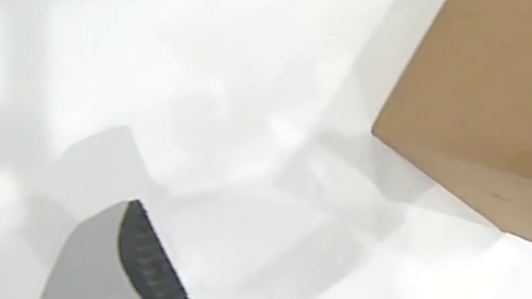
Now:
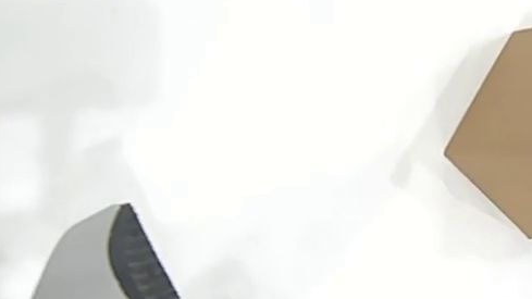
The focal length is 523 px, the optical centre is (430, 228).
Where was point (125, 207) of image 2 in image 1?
on the gripper
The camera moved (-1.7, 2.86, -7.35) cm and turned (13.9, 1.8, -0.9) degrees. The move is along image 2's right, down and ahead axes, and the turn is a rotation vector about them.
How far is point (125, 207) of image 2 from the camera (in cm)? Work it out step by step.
Match in image 1: it moves with the camera, so can't triangulate
Estimated depth ≈ 9.9 cm
